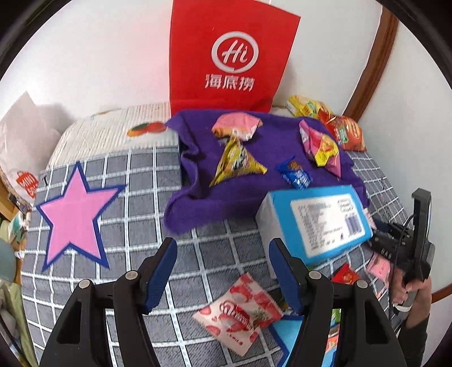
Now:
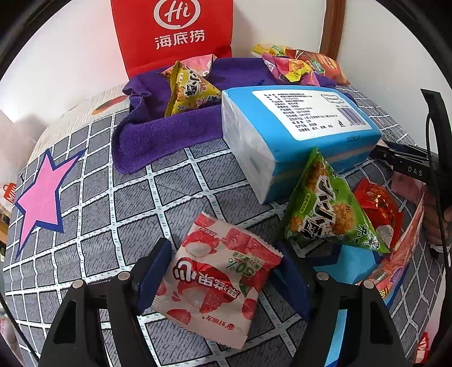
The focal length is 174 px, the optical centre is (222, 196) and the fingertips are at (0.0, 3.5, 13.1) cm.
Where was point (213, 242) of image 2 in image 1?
[249, 296]
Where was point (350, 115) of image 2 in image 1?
[352, 223]
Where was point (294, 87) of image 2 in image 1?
[320, 188]
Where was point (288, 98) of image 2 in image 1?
[313, 212]
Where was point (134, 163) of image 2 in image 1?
[182, 225]
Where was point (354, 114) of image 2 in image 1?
[356, 221]
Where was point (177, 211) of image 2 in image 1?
[216, 276]
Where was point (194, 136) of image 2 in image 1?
[233, 213]
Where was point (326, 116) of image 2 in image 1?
[334, 230]
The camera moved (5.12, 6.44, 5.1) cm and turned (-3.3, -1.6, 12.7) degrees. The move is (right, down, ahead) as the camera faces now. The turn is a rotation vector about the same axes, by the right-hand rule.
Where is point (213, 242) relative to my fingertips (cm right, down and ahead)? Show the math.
In image 1: (249, 296)
Lens distortion: too large to triangulate
Estimated depth ≈ 10.0 cm
Right of the camera = (x - centre x) × depth / focal length = (213 - 222) × 10.0 / 174 = -0.5 cm
Down from the camera = (y - centre y) × depth / focal length = (242 - 196) × 10.0 / 174 = 2.6 cm
Offset = (right, down, depth) - fingertips = (-0.5, 2.6, 10.0) - (0.0, 3.5, 13.1) = (-0.5, -0.9, -3.1) cm
Between the fingers? maybe
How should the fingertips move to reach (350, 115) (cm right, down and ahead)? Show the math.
In image 1: (352, 223)
Lens distortion: too large to triangulate
Estimated depth ≈ 11.8 cm
Right of the camera ≈ 12.1 cm
Down from the camera ≈ -7.7 cm
Offset = (right, down, depth) - fingertips = (12.1, -7.7, 11.8) - (0.0, 3.5, 13.1) = (12.1, -11.2, -1.3) cm
Between the fingers? no
